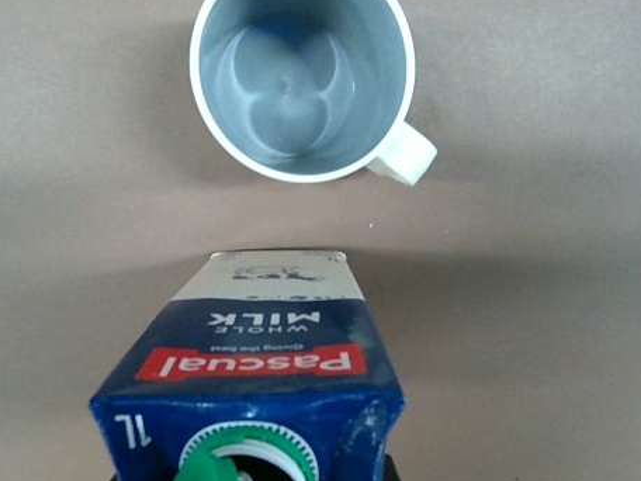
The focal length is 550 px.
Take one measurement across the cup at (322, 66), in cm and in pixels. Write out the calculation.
Actual size ≈ 8.2 cm
Endpoints: (189, 66), (415, 66)
Size in the image = 415 − 189 = 226 px
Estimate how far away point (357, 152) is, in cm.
22.6
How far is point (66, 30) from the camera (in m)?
0.270
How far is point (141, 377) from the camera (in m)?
0.128
